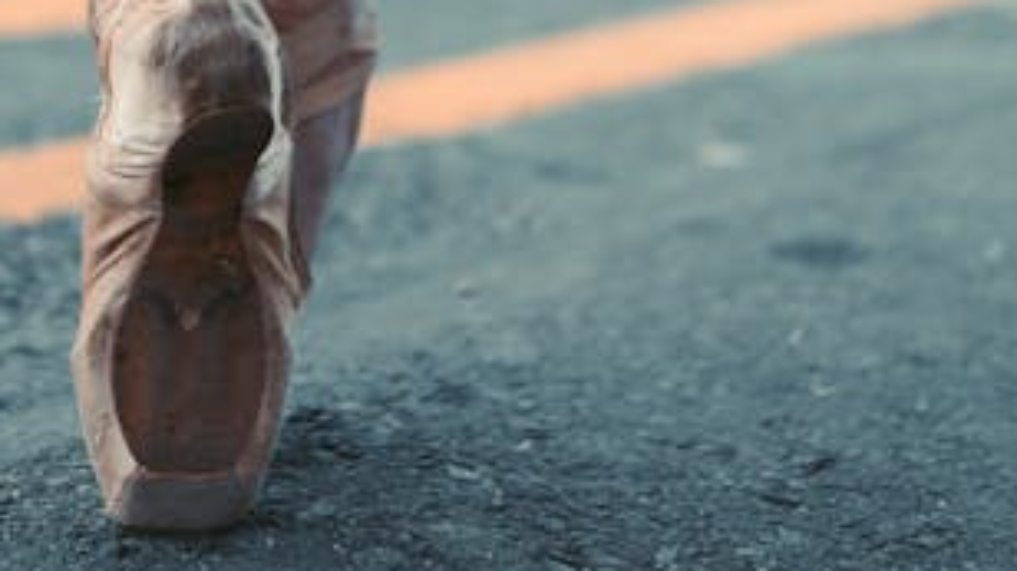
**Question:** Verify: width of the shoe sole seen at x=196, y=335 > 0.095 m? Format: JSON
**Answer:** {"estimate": false}

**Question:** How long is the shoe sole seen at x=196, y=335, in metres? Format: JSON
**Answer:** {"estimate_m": 0.15}

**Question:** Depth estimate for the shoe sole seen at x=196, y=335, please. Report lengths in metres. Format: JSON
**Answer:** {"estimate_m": 1.60}

